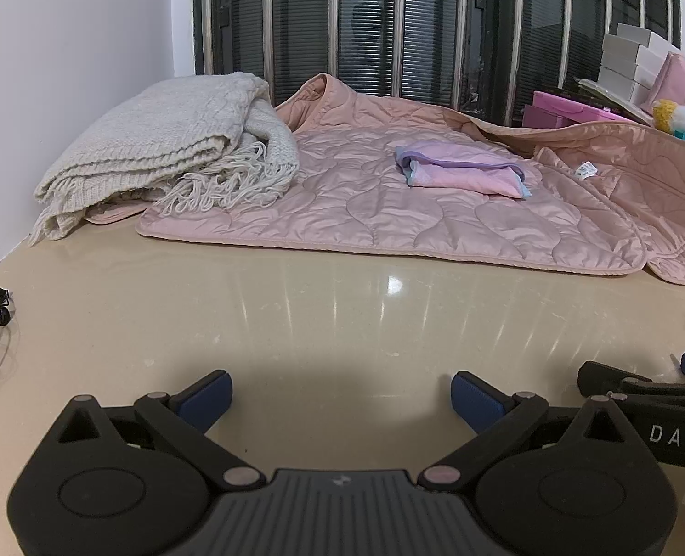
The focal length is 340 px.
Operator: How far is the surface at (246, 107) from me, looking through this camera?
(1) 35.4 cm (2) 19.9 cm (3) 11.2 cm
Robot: (1) 35.4 cm
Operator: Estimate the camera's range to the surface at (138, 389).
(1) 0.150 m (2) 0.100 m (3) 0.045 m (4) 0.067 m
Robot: (1) 0.150 m
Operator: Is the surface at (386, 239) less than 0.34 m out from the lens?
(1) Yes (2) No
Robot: (1) Yes
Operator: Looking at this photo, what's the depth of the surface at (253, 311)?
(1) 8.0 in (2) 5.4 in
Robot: (1) 8.0 in
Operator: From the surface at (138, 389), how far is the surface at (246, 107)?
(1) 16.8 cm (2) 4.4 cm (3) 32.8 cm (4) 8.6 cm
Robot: (3) 32.8 cm
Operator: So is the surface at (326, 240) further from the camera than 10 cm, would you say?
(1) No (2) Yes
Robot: (2) Yes
